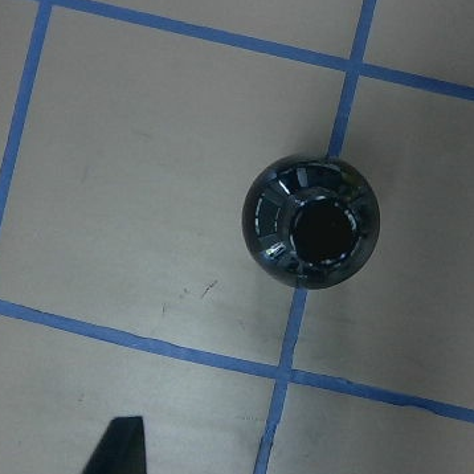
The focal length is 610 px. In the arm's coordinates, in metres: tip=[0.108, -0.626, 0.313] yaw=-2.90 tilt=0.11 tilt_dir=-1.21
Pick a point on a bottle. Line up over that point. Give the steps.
Bottle: pixel (310, 215)
Where the gripper would land: (302, 284)
Error right in the picture ≈ -0.002 m
Error up in the picture ≈ 0.056 m
Picture right, in the arm's axes = (cos(yaw), sin(yaw)) = (cos(-2.90), sin(-2.90)) = (-0.971, -0.239)
Picture up, in the arm's axes = (-sin(yaw), cos(yaw)) = (0.239, -0.971)
Move = error right × picture right + error up × picture up = -0.002 × (-0.971, -0.239) + 0.056 × (0.239, -0.971) = (0.015, -0.054) m
New position = tip + move = (0.108, -0.626) + (0.015, -0.054) = (0.123, -0.680) m
Distance to move = √(0.015² + (-0.054)²) = 0.056 m
Already lined up (within 0.02 m)? 0.056 ≥ 0.02, so no
